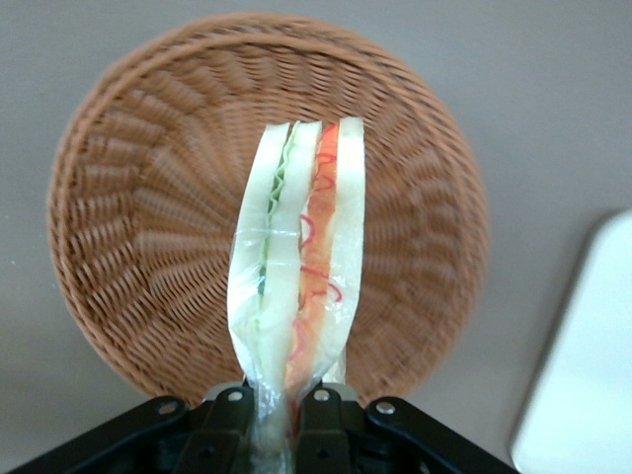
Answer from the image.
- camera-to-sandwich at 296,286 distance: 13.2 centimetres.
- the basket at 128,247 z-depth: 29.7 centimetres.
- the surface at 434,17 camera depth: 26.6 centimetres.
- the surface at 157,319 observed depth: 31.2 centimetres.
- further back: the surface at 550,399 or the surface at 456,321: The surface at 550,399.
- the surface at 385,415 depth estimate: 10.5 centimetres.
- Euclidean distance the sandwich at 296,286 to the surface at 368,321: 19.3 centimetres.
